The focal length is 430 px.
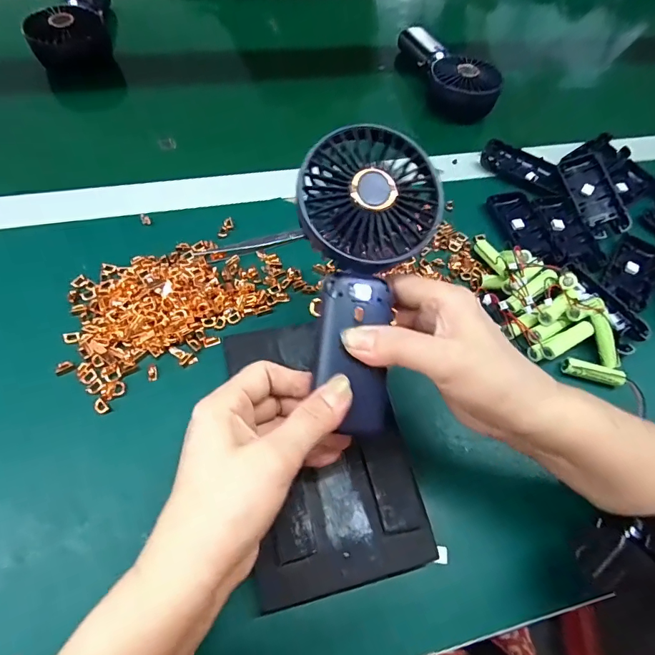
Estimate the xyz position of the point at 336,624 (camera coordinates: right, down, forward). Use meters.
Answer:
(0.006, 0.204, 0.293)

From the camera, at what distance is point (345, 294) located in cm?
24.8

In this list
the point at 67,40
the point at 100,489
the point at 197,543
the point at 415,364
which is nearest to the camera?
the point at 197,543

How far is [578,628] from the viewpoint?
76.6 cm

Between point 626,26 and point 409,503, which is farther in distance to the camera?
point 626,26

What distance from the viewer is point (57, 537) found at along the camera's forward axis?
27.6 cm

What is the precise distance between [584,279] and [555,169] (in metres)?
0.14

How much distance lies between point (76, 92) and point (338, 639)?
67.0cm

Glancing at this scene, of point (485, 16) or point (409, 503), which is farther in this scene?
point (485, 16)

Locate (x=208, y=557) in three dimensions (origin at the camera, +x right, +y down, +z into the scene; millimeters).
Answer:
(-50, 97, 180)

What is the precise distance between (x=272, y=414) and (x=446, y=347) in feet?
0.36

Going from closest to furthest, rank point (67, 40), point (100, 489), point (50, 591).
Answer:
1. point (50, 591)
2. point (100, 489)
3. point (67, 40)

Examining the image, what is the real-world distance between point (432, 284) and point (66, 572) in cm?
28.7

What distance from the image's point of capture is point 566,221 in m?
0.47

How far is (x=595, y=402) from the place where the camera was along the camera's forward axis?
247 mm

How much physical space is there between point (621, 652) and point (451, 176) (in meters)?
0.83

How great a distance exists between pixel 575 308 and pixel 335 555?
0.939ft

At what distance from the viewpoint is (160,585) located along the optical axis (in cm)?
18.0

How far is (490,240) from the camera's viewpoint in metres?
0.44

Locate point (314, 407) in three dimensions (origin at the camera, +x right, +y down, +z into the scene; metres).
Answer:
(-0.007, 0.042, 0.222)

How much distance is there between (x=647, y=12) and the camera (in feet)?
4.06

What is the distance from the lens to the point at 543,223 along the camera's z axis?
445mm

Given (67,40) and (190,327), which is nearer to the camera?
(190,327)
